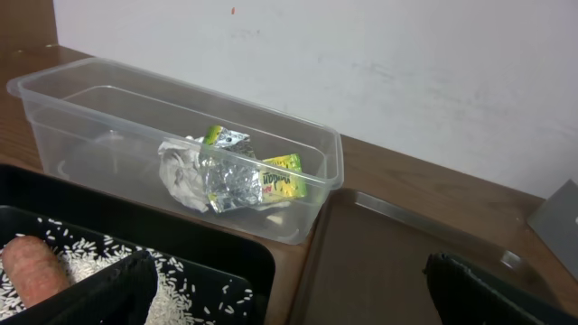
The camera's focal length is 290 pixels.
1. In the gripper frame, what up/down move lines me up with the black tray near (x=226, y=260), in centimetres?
12.8 centimetres down.
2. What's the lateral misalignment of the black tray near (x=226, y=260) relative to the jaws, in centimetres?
6.0 centimetres to the left.
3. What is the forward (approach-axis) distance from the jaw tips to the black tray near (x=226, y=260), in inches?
About 5.2 inches.
